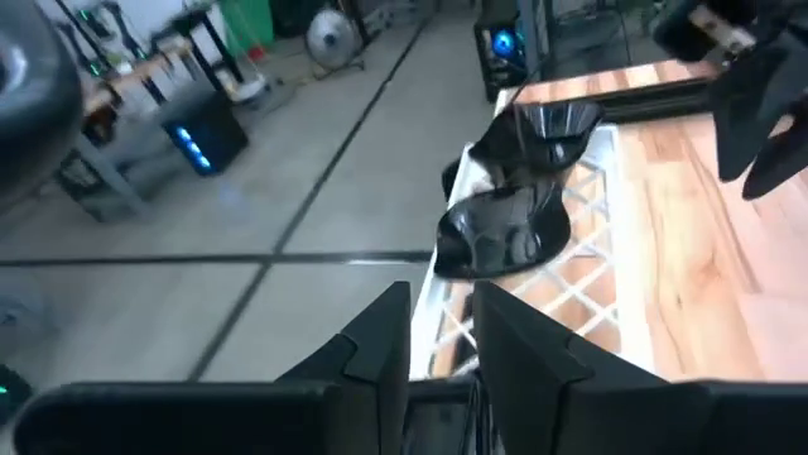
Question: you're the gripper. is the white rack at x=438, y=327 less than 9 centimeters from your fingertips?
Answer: no

